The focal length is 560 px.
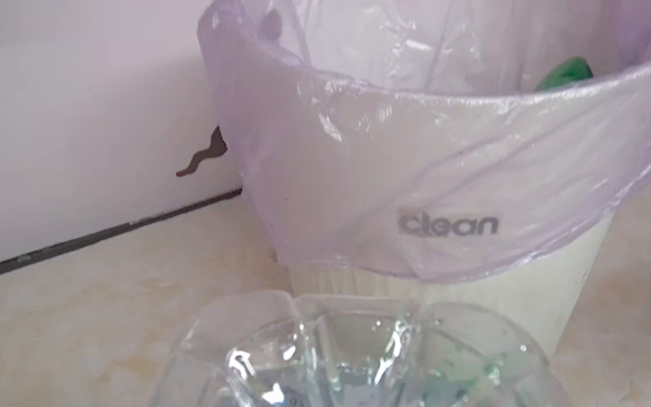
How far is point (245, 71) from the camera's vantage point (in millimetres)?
283

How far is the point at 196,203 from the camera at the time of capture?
28.55 inches

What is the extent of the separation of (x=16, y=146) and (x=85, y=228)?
120 mm

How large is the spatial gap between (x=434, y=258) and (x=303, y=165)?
0.08m

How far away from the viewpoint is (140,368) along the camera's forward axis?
0.50 metres

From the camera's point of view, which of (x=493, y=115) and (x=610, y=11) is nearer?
(x=493, y=115)

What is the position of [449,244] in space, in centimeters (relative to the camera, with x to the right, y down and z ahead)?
(6.4, 2.0, 28.3)

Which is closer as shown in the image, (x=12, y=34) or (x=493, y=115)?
(x=493, y=115)

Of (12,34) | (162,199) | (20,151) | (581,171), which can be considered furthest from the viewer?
(162,199)

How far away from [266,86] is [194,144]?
442 millimetres

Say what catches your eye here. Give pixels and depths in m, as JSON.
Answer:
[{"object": "cream ribbed bin", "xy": [482, 289], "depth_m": 0.305}]

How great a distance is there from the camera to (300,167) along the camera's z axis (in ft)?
0.91

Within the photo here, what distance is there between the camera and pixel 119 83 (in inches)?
24.32

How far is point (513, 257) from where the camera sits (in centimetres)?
28.6

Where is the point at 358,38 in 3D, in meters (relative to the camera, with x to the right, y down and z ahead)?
(0.028, -0.125, 0.466)

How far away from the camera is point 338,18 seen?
1.470ft

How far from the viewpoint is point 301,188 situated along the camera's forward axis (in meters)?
0.28

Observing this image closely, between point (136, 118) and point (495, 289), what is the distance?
47.7cm
